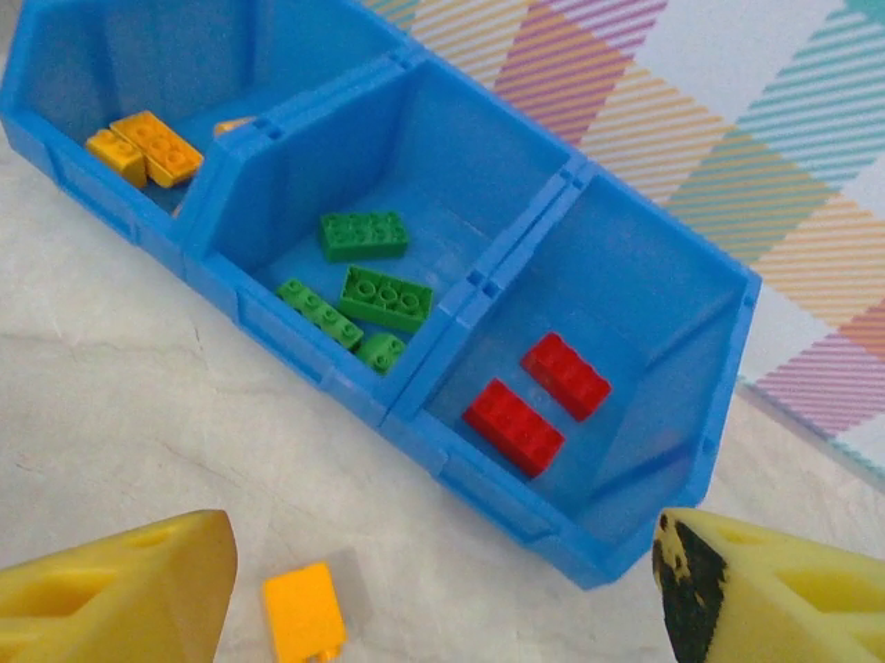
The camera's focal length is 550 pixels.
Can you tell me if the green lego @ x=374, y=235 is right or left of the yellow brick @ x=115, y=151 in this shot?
Right.
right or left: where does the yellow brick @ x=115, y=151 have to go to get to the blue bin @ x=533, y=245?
Right.
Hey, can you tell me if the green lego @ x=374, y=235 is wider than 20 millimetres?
Yes.
